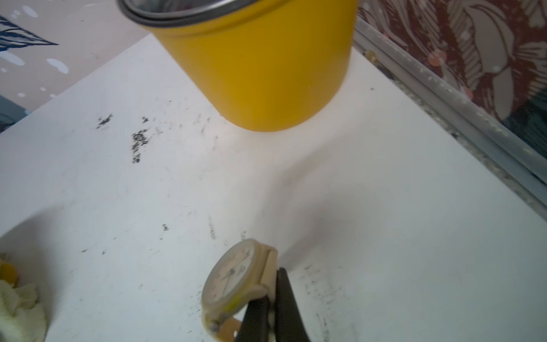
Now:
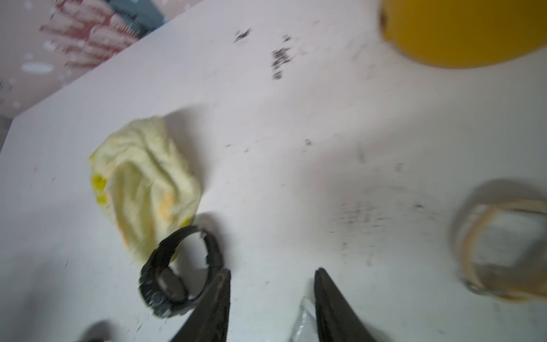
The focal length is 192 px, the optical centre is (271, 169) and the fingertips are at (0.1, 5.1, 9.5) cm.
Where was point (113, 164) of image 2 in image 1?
out of view
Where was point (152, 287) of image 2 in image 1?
out of view
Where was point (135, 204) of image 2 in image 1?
out of view
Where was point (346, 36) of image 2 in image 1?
[194, 111]
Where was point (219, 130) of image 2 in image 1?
[75, 233]
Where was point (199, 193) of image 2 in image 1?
[43, 327]
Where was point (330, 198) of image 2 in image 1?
[187, 288]
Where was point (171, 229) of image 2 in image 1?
out of view
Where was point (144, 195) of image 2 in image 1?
out of view
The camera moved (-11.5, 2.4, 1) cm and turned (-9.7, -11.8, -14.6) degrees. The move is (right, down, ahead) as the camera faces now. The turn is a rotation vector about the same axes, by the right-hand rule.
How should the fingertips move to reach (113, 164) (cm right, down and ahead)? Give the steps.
Same point in image 1: out of view, so can't triangulate
Depth ≈ 23.0 cm
Right of the camera ≈ -19.1 cm
Down from the camera ≈ -0.5 cm
Offset = (right, down, depth) - fingertips = (-19.1, -0.5, 23.0) - (0.1, 5.1, 9.5) = (-19.2, -5.6, 13.5) cm
Between the fingers? no
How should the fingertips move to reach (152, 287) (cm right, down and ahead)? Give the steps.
Same point in image 1: out of view, so can't triangulate
Depth ≈ 17.7 cm
Right of the camera ≈ -11.0 cm
Down from the camera ≈ 10.2 cm
Offset = (right, down, depth) - fingertips = (-11.0, 10.2, 17.7) - (0.1, 5.1, 9.5) = (-11.1, 5.1, 8.2) cm
Between the fingers? no
